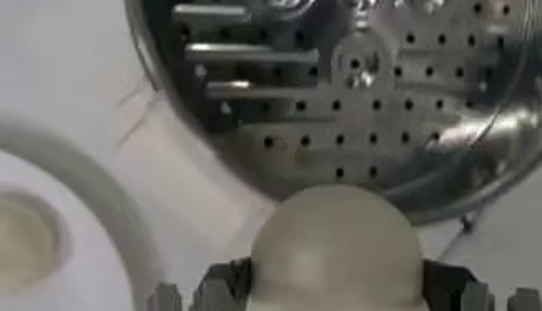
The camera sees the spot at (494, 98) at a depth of 38.2 cm.
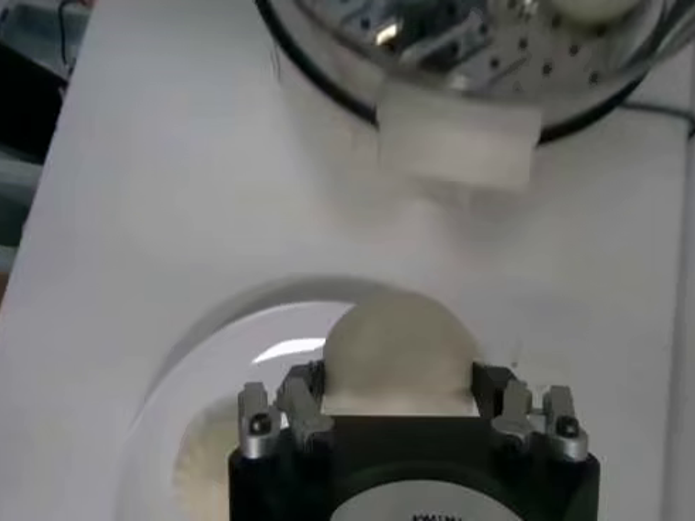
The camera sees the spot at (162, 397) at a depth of 37.7 cm.
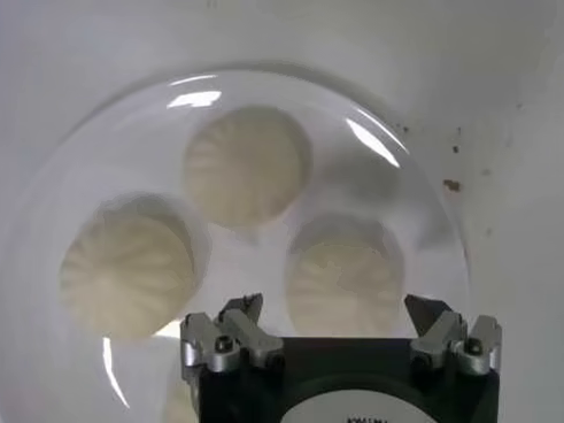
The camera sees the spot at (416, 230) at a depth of 27.6 cm.
